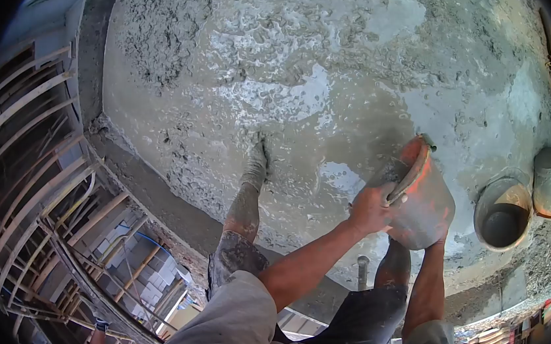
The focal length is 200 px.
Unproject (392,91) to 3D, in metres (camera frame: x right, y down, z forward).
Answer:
(0.318, -0.224, 0.460)

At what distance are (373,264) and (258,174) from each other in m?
0.68

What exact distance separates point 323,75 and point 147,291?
2.74 meters

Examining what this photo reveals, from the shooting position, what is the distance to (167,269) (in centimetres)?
212.8

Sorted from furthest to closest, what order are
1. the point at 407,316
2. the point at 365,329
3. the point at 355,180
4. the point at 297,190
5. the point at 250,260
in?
1. the point at 297,190
2. the point at 355,180
3. the point at 250,260
4. the point at 365,329
5. the point at 407,316

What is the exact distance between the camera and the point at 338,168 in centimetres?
66.5

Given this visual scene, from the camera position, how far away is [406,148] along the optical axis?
0.49 meters

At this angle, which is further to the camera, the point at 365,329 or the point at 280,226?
the point at 280,226

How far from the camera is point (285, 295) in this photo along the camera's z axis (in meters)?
0.29

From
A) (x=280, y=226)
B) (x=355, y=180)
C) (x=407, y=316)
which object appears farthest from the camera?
(x=280, y=226)

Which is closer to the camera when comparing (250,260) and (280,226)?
(250,260)

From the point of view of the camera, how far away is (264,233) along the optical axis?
93.8 centimetres

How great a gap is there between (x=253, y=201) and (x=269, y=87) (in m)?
0.36

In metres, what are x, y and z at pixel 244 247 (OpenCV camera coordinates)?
(-0.081, 0.194, 0.499)

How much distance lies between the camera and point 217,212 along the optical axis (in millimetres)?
930

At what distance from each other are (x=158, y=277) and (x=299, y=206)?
224.0cm

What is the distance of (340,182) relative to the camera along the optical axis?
2.255 feet

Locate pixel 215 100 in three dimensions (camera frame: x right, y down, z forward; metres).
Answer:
(-0.200, -0.242, 0.634)

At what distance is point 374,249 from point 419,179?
0.57 meters

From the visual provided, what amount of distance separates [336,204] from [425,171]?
440 millimetres

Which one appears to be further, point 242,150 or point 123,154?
point 123,154

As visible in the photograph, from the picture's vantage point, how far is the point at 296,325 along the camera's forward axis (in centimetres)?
126.8

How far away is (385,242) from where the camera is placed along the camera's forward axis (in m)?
0.72
